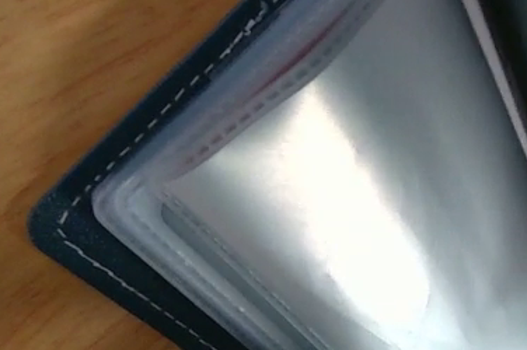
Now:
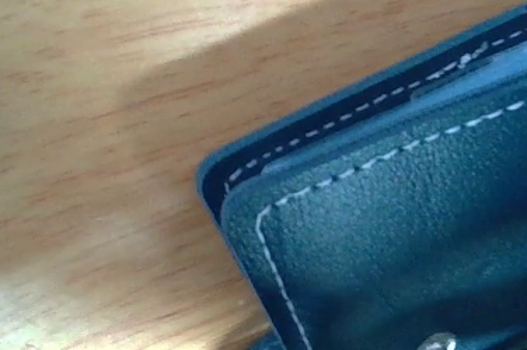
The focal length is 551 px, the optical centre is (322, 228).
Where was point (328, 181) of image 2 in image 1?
moved
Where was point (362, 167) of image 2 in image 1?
moved
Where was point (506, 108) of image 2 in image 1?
moved
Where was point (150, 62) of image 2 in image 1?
[90, 32]
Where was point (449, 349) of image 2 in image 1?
moved
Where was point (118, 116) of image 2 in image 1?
[75, 91]
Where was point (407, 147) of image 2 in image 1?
moved
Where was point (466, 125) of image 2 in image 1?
moved
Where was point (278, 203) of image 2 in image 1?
moved
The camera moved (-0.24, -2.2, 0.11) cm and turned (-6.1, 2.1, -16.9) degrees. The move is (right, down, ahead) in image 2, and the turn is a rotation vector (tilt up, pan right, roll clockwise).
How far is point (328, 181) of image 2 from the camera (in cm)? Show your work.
In image 1: it moved, so can't triangulate
Depth by eye ≈ 7.4 cm
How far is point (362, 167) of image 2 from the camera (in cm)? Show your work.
In image 1: it moved, so can't triangulate
Depth by eye ≈ 7.5 cm
